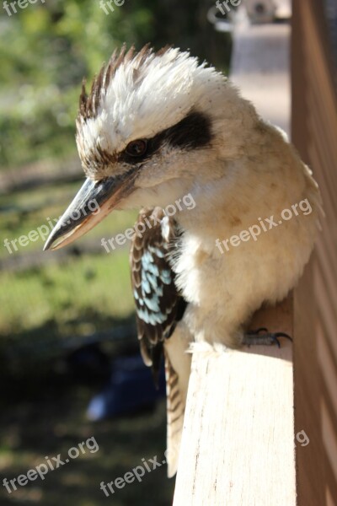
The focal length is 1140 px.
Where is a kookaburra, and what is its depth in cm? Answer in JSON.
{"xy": [227, 184], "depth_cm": 88.8}
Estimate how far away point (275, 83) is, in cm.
119.6
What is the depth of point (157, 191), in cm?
90.7
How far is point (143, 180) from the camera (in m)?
0.900
